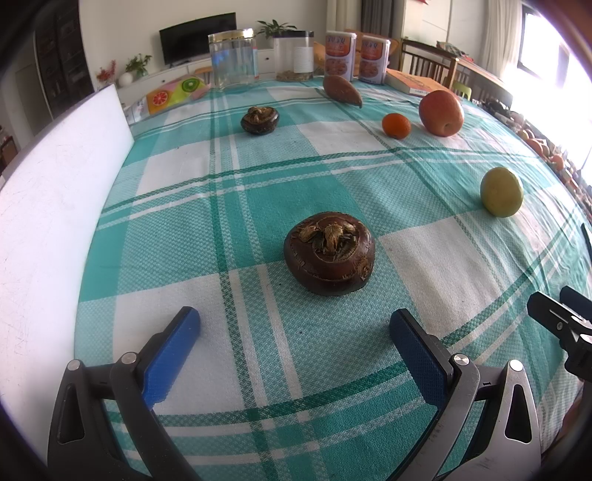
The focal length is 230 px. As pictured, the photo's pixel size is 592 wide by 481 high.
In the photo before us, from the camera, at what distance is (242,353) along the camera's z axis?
0.10 metres

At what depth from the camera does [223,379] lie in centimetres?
9.2

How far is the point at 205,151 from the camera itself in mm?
209

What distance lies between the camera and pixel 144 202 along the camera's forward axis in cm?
16.5

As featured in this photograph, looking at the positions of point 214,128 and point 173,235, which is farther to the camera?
point 214,128

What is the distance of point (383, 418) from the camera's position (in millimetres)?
79

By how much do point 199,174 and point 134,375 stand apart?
171 mm

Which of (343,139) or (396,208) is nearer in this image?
(396,208)

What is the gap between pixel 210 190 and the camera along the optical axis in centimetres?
17.0

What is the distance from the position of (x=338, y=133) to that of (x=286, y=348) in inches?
8.59

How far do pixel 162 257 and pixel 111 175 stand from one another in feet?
0.50

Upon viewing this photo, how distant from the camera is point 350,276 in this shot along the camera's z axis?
106 millimetres

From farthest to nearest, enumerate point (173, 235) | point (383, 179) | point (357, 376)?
1. point (383, 179)
2. point (173, 235)
3. point (357, 376)

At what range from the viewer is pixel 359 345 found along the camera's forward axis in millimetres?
103

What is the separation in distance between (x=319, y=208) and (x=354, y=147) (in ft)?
0.33

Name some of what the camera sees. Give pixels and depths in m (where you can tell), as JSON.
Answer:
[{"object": "small orange mandarin", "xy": [396, 125], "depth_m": 0.212}, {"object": "white board", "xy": [48, 207]}, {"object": "glass jar", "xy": [233, 59]}, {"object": "big red apple", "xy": [441, 113], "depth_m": 0.215}, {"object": "brown pointed sweet potato", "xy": [342, 91], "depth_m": 0.278}, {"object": "dark brown water chestnut", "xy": [329, 257]}]

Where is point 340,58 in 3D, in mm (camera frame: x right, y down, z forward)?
(97, -378, 342)

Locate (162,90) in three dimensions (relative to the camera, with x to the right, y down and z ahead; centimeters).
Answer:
(-23.6, -28.2, 29.4)
